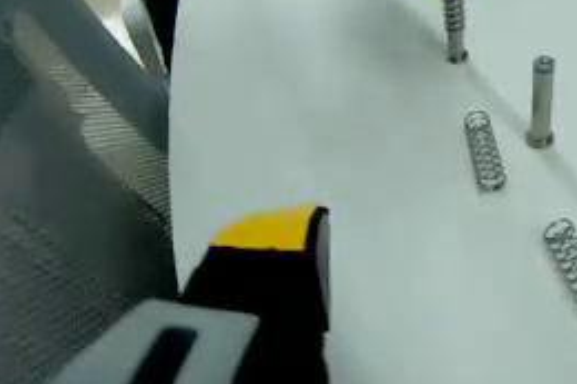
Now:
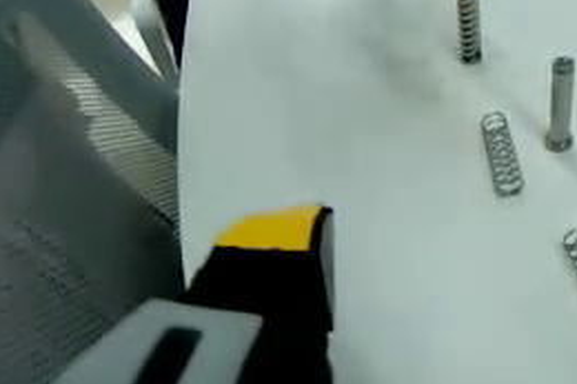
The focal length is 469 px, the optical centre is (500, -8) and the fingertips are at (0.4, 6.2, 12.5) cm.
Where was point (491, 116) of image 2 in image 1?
[474, 114]
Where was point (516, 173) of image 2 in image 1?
[498, 169]
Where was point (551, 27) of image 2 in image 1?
[535, 29]
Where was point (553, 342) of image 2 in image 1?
[539, 338]
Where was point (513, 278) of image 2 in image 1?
[496, 271]
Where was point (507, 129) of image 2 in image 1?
[489, 127]
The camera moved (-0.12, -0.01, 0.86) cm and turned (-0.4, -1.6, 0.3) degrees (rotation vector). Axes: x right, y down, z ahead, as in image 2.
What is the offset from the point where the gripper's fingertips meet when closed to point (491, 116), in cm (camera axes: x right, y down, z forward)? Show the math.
Same point in image 1: (474, 114)
Lens distortion: small
Without the rotation = (474, 114) rotated by (0.4, 1.6, -0.3) degrees = (488, 110)
Parallax in y = 110 − 116 = -6 px, too small to triangulate
Estimated depth ≈ 26.4 cm
Right of the camera ≈ -0.5 cm
Down from the camera ≈ 7.2 cm
Offset = (right, down, depth) − fingertips = (-0.5, 7.2, 26.4) − (0.4, 6.2, 12.5) = (-0.9, 1.0, 13.9) cm
Between the fingers? no
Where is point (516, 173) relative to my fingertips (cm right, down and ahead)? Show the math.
Same point in image 1: (498, 169)
Lens distortion: small
Without the rotation = (498, 169) rotated by (0.4, 1.6, -0.3) degrees = (512, 165)
Parallax in y = 165 − 173 = -8 px, too small to triangulate
Estimated depth ≈ 23.1 cm
Right of the camera ≈ 0.8 cm
Down from the camera ≈ 9.4 cm
Offset = (right, down, depth) − fingertips = (0.8, 9.4, 23.1) − (0.4, 6.2, 12.5) = (0.4, 3.2, 10.6) cm
Between the fingers? no
